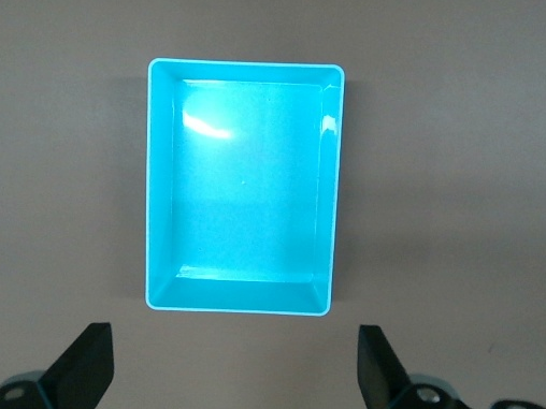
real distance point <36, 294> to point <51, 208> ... 14 centimetres.
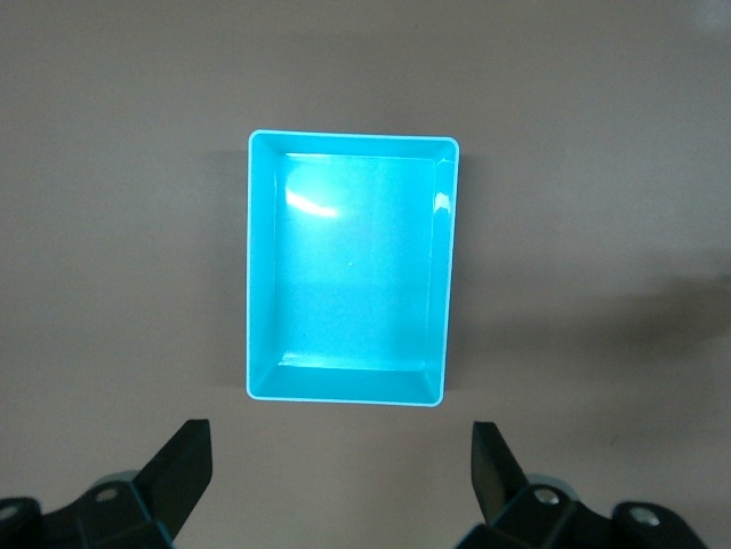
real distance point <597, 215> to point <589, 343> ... 18 centimetres.
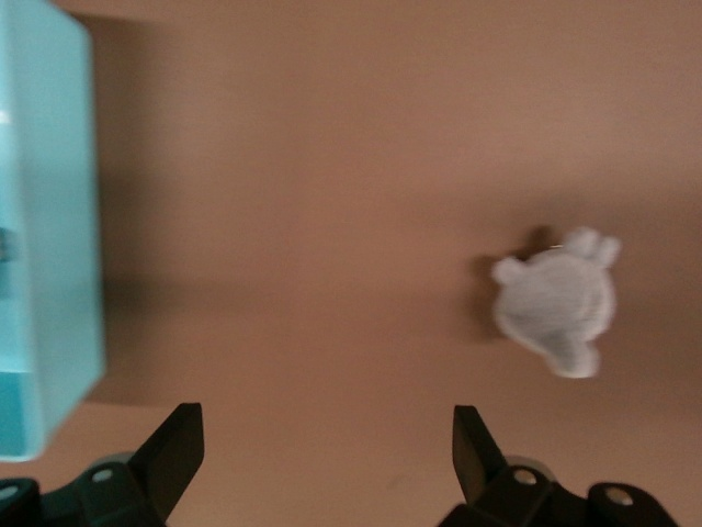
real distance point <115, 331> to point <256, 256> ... 15 centimetres.
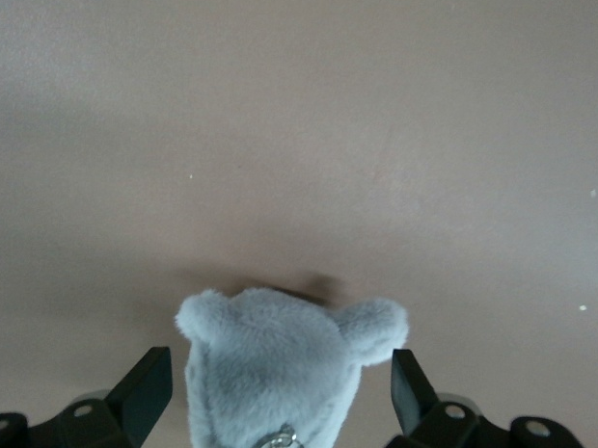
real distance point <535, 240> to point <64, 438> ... 27 centimetres.
